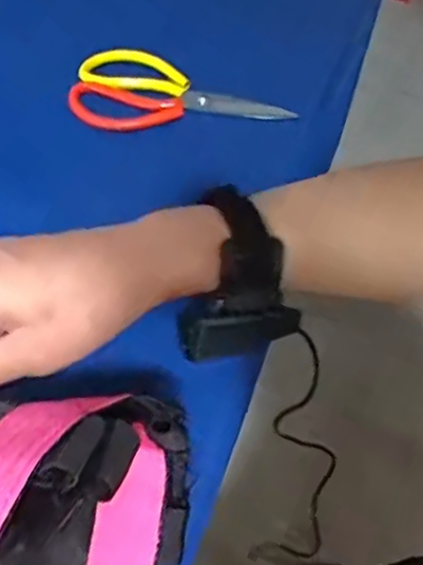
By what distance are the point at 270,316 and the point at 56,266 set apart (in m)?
0.128

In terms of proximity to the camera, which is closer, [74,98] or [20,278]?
[20,278]

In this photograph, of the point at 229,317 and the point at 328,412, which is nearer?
the point at 229,317

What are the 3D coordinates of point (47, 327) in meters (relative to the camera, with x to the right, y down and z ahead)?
(-0.084, 0.022, 0.348)

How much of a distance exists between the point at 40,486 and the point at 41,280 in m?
0.113

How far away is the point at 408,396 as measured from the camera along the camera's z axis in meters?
1.356

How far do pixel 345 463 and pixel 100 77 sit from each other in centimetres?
102.1

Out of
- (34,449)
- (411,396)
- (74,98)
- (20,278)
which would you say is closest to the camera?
(34,449)

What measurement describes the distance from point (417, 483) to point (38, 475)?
1256mm

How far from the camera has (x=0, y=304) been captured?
347 mm

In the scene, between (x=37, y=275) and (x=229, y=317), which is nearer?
(x=37, y=275)

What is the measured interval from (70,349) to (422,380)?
1.105 m

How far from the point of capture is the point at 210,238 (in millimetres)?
369

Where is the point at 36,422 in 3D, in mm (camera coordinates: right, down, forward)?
(-75, 59, 294)

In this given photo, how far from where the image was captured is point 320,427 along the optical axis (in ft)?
4.565

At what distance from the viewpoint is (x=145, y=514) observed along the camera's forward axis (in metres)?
0.397

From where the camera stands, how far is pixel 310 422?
4.546 ft

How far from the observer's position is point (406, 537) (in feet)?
4.624

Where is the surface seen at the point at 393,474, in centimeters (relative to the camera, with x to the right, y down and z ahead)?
(35.4, 36.8, 140.1)

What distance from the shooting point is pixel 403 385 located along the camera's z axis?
4.421ft

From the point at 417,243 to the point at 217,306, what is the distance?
0.409ft

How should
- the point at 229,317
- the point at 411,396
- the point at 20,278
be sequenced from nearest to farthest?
the point at 20,278, the point at 229,317, the point at 411,396

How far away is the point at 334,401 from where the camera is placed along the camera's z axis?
4.517 feet
